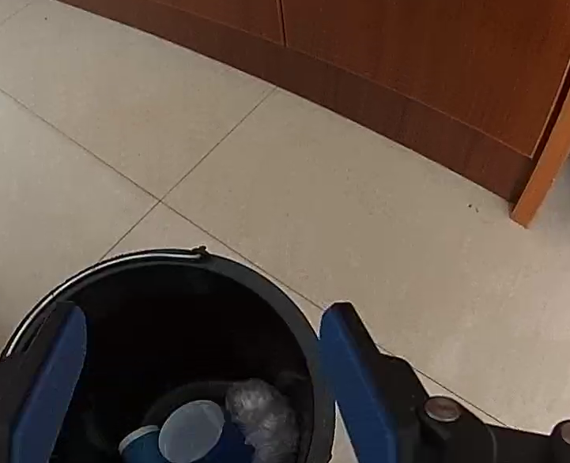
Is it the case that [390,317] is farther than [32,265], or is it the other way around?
[32,265]

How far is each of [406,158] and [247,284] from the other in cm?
43.0

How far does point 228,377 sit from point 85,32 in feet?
2.63

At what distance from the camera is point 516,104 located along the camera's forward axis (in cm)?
49.7

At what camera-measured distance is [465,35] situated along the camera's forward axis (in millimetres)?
474

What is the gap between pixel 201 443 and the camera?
1.274ft

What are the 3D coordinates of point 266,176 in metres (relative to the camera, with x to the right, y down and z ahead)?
(-0.025, -0.077, 0.686)

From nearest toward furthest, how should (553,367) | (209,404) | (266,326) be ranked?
(266,326) → (209,404) → (553,367)

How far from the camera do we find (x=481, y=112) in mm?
543

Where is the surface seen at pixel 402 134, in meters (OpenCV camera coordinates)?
(0.172, -0.135, 0.676)

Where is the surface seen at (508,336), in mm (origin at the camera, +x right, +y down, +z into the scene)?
(277, 131, 541)

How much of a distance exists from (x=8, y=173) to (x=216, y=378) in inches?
20.30

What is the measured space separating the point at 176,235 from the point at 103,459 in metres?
0.32

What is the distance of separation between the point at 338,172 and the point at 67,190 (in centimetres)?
41.3

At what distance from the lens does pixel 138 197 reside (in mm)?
681

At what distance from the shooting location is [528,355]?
1.729 feet

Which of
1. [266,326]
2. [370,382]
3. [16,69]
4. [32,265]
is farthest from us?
[16,69]

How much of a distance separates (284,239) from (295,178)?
97 millimetres

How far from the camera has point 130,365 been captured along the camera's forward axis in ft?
1.47

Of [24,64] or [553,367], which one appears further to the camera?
[24,64]

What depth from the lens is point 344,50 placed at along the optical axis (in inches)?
23.94

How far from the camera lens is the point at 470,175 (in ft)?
2.11

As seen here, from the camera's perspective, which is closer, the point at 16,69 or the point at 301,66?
the point at 301,66
